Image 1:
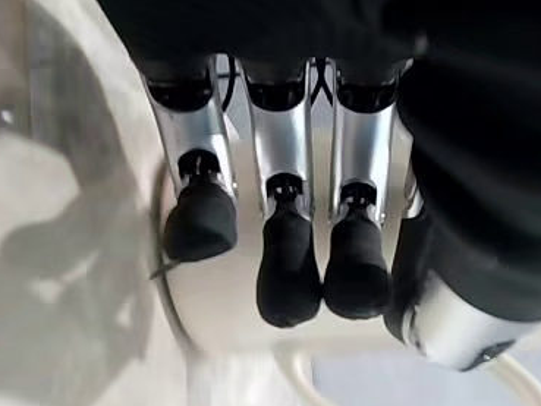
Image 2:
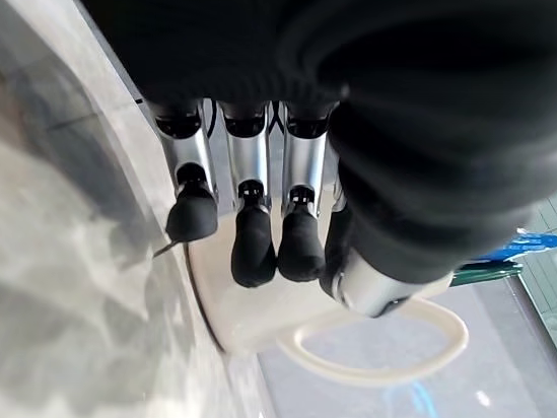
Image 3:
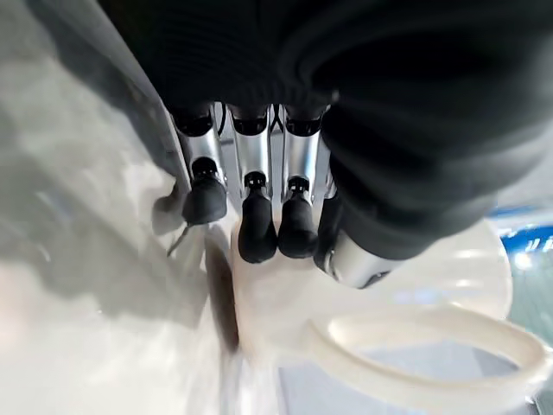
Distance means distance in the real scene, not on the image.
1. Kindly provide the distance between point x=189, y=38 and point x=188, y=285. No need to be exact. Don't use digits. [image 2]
one hundred thirty-nine millimetres
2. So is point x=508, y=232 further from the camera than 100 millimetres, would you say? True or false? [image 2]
false
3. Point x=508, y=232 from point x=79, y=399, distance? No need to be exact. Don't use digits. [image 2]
ninety-eight millimetres
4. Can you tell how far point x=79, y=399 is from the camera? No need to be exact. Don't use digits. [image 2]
sixty-five millimetres
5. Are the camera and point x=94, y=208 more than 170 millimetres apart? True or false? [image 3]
false
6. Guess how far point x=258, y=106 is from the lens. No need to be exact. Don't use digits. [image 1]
one hundred forty-two millimetres
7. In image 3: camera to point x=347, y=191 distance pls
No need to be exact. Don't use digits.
seventy-six millimetres
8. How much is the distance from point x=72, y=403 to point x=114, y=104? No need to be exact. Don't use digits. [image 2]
one hundred thirty-three millimetres
